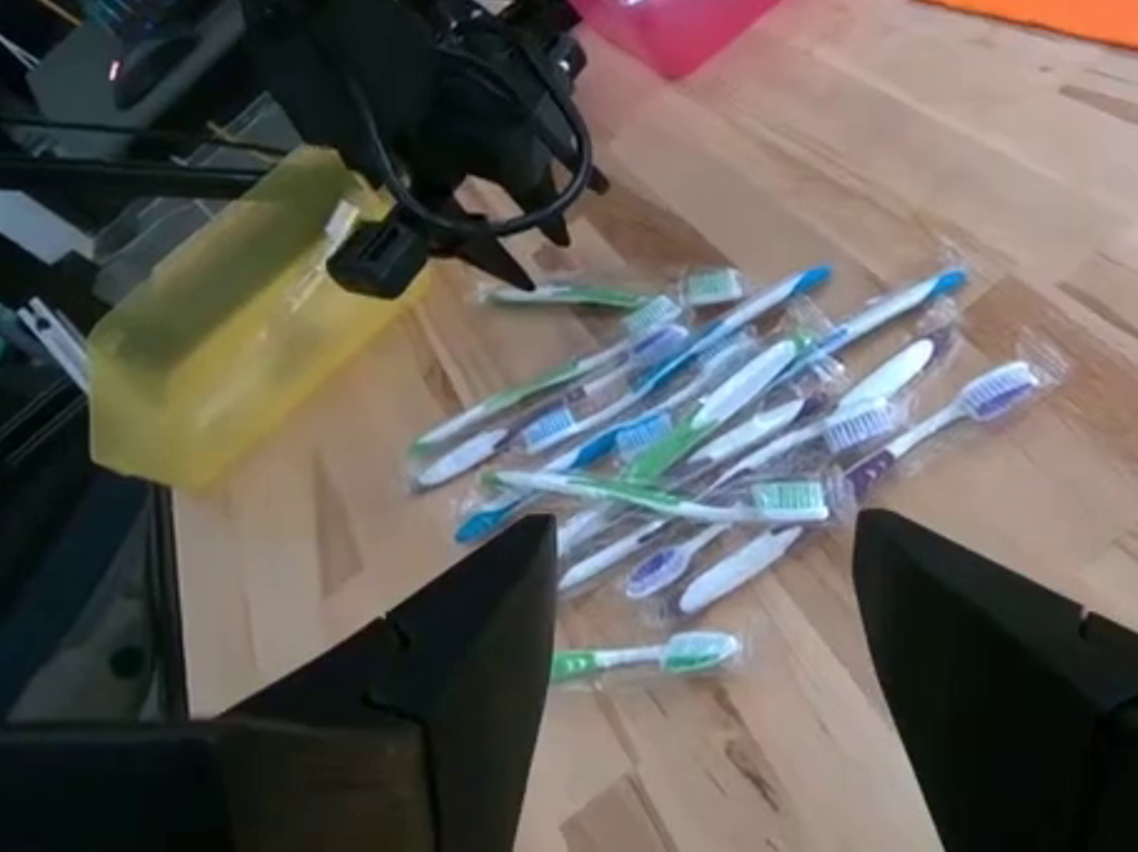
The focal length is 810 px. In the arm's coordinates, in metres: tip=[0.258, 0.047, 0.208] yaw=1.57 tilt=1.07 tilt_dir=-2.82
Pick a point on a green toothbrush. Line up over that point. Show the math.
Green toothbrush: at (695, 652)
Spot straight below the gripper: (1012, 799)
Gap right in the image ≈ -0.106 m
Gap up in the image ≈ 0.063 m
Image right, in the arm's axes = (cos(yaw), sin(yaw)) = (cos(1.57), sin(1.57)) = (0.001, 1.000)
Image up, in the arm's axes = (-sin(yaw), cos(yaw)) = (-1.000, 0.001)
Move = gap right · image right + gap up · image up = -0.106 · (0.001, 1.000) + 0.063 · (-1.000, 0.001) = (-0.063, -0.106) m
Target = tip + move = (0.258, 0.047) + (-0.063, -0.106) = (0.195, -0.059) m
Length of the move = √((-0.063)² + (-0.106)²) = 0.123 m
Lined up already (within 0.02 m)? 0.123 ≥ 0.02, so no
